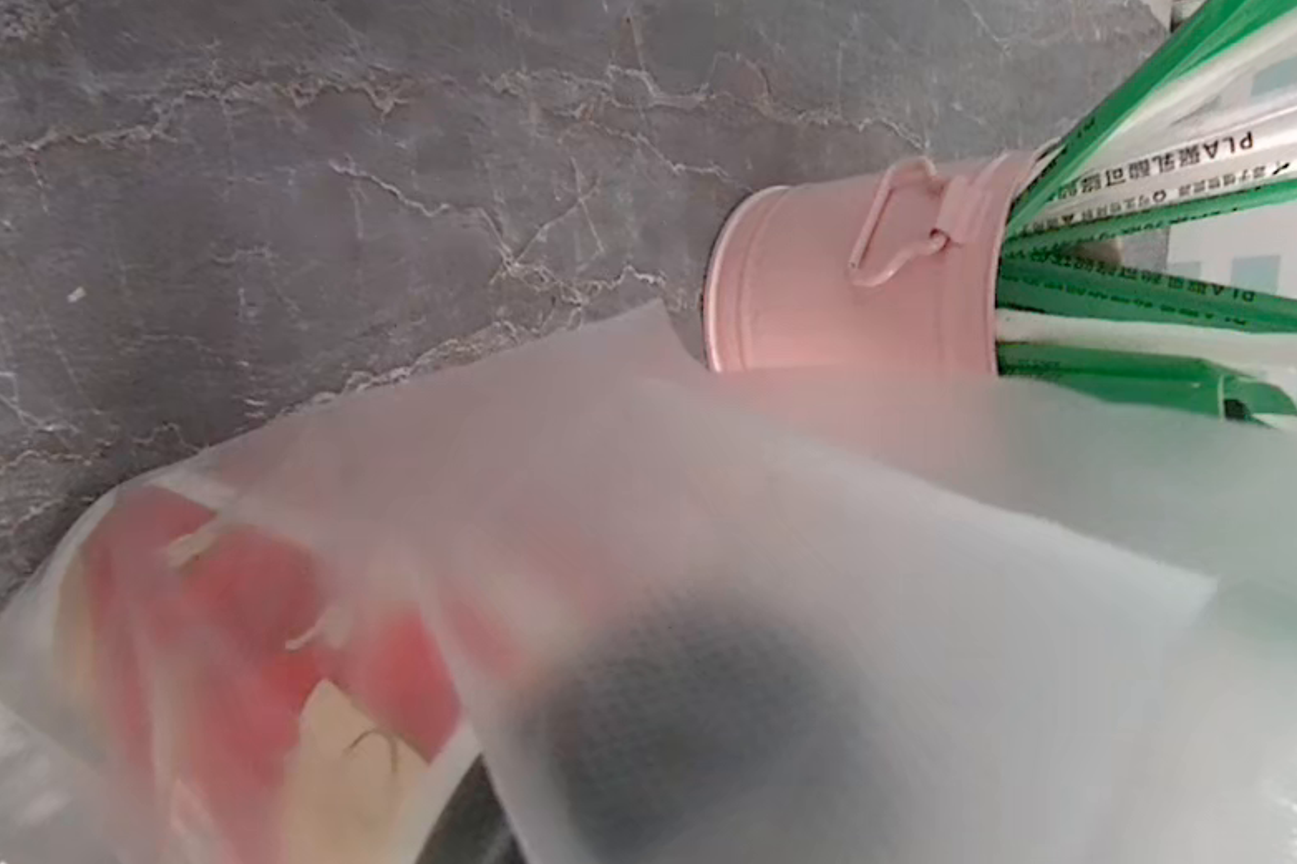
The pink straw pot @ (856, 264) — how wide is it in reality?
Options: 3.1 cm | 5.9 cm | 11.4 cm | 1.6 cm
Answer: 5.9 cm
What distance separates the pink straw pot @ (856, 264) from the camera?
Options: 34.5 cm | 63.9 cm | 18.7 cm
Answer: 34.5 cm
